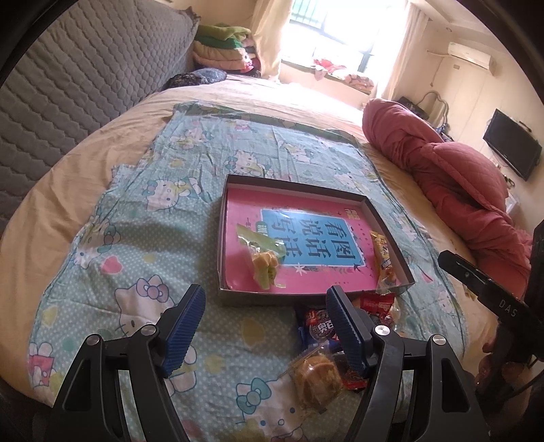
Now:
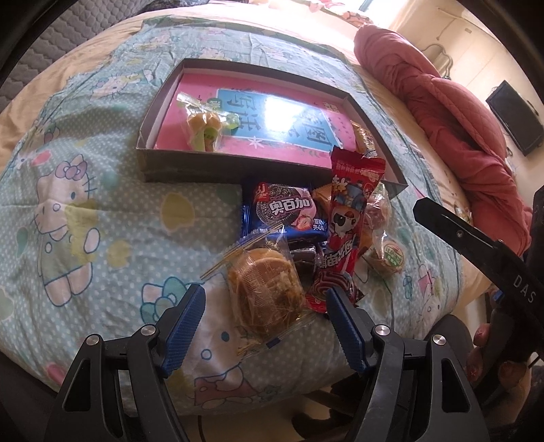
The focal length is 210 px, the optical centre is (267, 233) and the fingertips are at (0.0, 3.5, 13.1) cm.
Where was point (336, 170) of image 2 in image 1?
[363, 306]
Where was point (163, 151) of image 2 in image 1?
[241, 293]
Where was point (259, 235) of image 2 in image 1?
[313, 348]
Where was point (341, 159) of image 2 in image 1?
[366, 298]
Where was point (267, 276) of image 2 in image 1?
[321, 375]
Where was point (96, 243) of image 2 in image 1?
[194, 357]
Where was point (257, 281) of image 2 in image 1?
[315, 378]
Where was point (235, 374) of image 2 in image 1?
[298, 432]
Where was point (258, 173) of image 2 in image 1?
[307, 300]
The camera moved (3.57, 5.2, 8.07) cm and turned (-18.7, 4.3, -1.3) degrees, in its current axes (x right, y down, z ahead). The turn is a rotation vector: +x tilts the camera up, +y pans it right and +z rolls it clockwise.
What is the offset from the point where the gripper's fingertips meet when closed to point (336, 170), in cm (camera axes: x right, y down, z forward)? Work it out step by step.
Match in image 1: (363, 306)
Lens distortion: too large to triangulate
Depth ~ 13.0 cm
Right of the camera ~ 4.6 cm
Down from the camera ~ -4.2 cm
From the fingertips = (right, down, depth) - fingertips = (4.6, -4.2, 13.0) - (0.0, 3.5, 13.1) = (4.6, -7.7, -0.1) cm
Is that point where the fingertips would close? no
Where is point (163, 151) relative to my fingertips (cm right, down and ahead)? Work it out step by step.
Match in image 1: (241, 293)
Lens distortion: too large to triangulate
Depth ~ 13.5 cm
Right of the camera ~ -7.8 cm
Down from the camera ~ -6.1 cm
From the fingertips = (right, down, depth) - fingertips = (-7.8, -6.1, 13.5) - (0.0, 3.5, 13.1) = (-7.8, -9.6, 0.4) cm
Is that point where the fingertips would close? no
